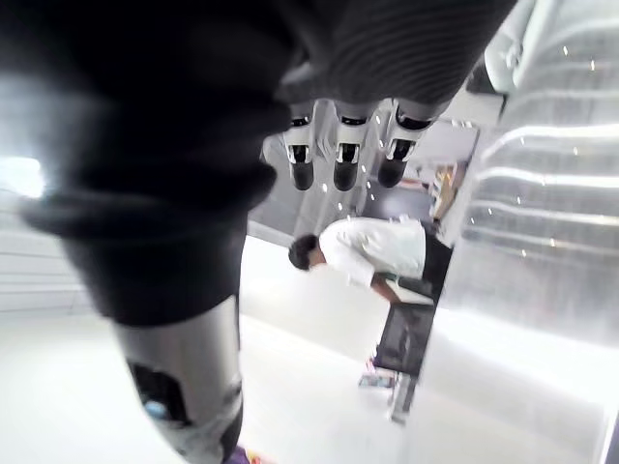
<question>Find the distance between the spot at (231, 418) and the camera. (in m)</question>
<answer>0.089 metres.</answer>
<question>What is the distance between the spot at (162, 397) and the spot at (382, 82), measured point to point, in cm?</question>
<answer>10.0 centimetres.</answer>
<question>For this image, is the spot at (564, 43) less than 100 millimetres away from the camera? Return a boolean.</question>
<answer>False</answer>
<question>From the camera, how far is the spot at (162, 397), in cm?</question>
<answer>7.7 centimetres.</answer>
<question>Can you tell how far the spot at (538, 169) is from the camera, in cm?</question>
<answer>31.7 centimetres.</answer>
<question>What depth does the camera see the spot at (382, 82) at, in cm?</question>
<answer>7.5 centimetres.</answer>
